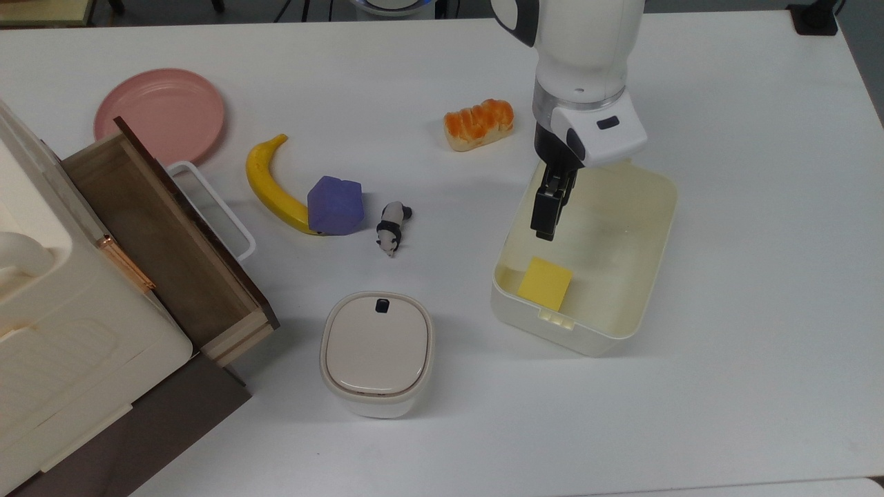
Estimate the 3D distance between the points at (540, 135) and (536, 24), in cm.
12.6
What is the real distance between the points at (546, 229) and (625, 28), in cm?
24.9
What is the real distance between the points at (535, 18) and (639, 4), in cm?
9.4
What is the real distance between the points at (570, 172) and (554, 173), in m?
0.029
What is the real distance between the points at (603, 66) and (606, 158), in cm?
8.5
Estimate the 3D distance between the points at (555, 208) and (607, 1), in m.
0.237
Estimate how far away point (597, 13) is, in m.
0.506
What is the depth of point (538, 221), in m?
0.708
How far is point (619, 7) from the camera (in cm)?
50.3
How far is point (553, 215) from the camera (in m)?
0.684
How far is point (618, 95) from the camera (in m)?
0.595
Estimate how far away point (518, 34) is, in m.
0.593
